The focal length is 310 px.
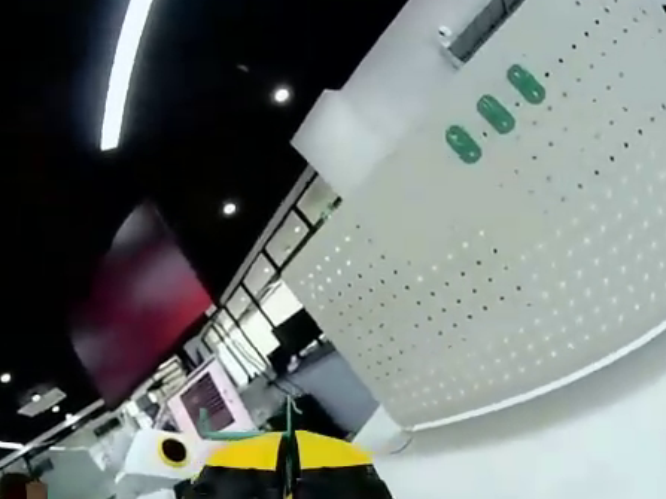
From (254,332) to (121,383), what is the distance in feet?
16.821

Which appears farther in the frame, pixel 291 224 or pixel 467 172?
pixel 291 224

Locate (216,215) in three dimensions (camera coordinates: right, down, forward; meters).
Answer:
(-1.483, -0.467, 3.867)

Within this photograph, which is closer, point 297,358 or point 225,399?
point 225,399

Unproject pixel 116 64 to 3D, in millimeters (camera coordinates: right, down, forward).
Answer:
(-1008, -976, 1095)

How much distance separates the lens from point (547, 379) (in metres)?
0.321

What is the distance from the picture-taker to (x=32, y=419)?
326.5 centimetres

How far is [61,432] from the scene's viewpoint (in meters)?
3.511

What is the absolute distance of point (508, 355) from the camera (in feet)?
1.147

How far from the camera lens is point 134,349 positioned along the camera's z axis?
2.270 ft

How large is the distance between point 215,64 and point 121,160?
1.157 m

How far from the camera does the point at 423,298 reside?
0.404m

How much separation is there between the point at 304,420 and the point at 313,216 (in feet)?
8.556

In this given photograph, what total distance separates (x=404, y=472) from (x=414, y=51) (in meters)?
2.919

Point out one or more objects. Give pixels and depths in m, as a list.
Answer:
- hooks (493,112): 0.278 m

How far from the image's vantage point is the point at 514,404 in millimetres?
353

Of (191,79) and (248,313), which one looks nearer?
(191,79)

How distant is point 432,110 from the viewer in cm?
31.6
